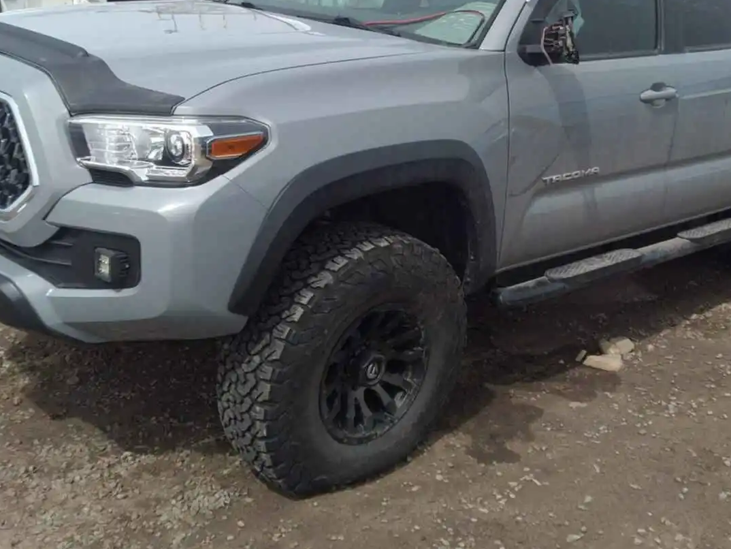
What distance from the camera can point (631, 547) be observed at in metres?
3.00

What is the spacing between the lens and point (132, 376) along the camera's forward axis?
3.90 meters

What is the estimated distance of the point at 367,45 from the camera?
128 inches

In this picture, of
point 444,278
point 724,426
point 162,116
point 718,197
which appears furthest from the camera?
point 718,197

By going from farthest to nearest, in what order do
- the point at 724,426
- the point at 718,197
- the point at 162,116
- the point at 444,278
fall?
1. the point at 718,197
2. the point at 724,426
3. the point at 444,278
4. the point at 162,116

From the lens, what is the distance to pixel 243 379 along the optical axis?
293 centimetres

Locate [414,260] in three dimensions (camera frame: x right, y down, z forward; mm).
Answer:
(162, -48, 3093)

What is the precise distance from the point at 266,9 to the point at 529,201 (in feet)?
4.92

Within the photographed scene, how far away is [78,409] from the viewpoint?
3652 millimetres

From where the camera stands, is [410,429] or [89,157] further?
[410,429]

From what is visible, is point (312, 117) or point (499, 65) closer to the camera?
point (312, 117)

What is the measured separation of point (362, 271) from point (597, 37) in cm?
160

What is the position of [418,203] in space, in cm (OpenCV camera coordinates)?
(20, -26, 340)

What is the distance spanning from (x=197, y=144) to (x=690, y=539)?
199cm

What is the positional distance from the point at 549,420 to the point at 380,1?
1844 millimetres

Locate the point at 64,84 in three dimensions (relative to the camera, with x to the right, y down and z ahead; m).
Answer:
(-0.86, -0.55, 2.69)

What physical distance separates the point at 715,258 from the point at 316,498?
3.67m

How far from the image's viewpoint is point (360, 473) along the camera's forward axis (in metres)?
3.20

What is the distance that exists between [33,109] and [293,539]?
1495mm

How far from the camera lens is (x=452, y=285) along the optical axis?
325 cm

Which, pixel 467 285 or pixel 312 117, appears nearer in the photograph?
pixel 312 117

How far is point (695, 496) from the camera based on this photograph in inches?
130

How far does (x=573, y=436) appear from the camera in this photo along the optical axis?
3641 millimetres
